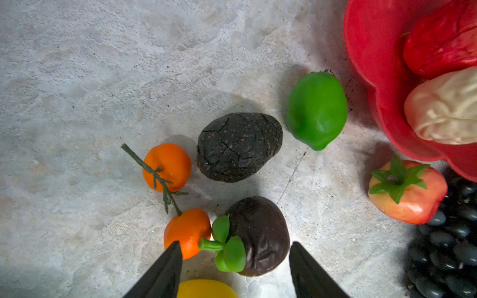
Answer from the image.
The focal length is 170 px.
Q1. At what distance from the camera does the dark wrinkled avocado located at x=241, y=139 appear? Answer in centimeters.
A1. 12.3 centimetres

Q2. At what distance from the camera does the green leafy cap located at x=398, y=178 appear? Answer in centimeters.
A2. 15.9 centimetres

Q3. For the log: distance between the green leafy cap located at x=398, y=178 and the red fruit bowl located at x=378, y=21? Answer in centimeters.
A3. 16.8 centimetres

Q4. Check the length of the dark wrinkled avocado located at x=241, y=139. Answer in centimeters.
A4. 7.1 centimetres

